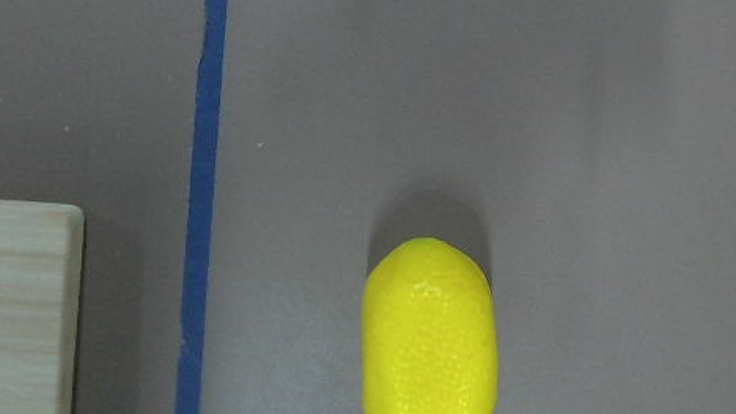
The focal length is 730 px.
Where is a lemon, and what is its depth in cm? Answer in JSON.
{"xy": [430, 340], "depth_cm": 26.2}
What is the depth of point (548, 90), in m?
0.308
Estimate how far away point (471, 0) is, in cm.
30.5
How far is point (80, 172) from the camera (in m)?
0.294
